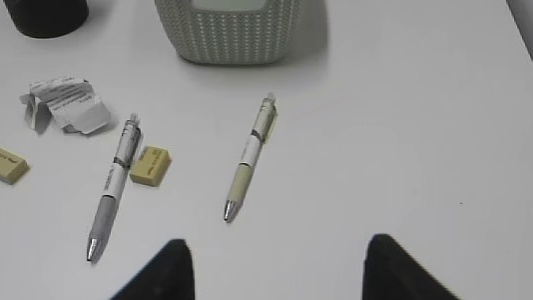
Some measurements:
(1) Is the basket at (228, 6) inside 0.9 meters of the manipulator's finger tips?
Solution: yes
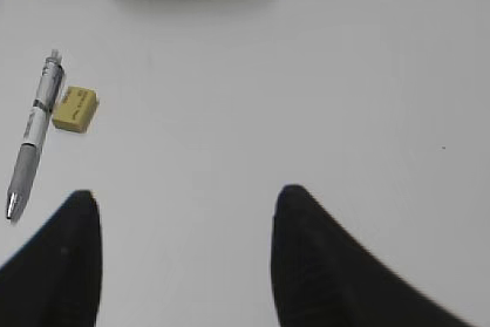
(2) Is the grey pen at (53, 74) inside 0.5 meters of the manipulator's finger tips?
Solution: yes
